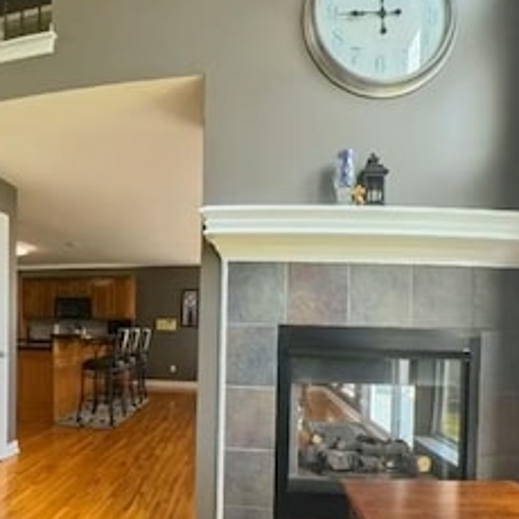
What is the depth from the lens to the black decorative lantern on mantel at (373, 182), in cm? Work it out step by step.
Edges: (374, 152), (368, 205)
Real span across the view ≈ 22.5 cm
Span in the image = sqrt((374 - 368)^2 + (205 - 152)^2) = 53 px
Focal length ≈ 560 px
Depth = focal length * real span / span in the image = 560 * 22.5 / 53 = 237.7 cm
